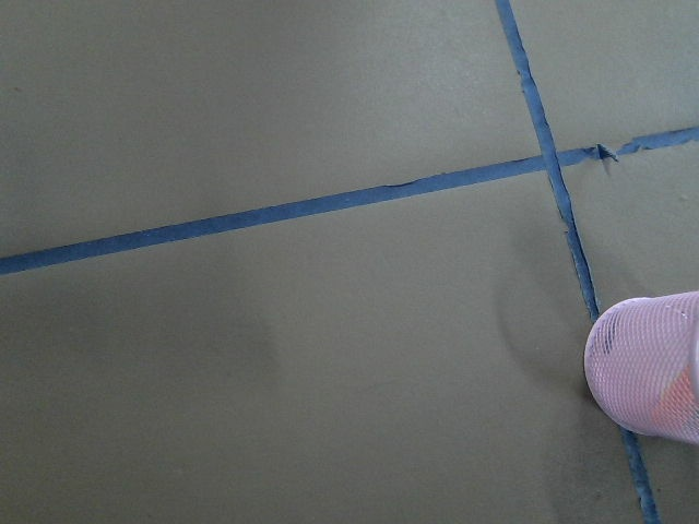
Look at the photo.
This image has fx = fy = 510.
Depth reading at the spot at pixel 50,51? 323mm.
the camera and the spot at pixel 638,161 less than 600mm apart? (yes/no) Yes.
the depth at the spot at pixel 611,96? 341mm.
Is the spot at pixel 627,122 more than 630mm from where the picture was taken? (yes/no) No.
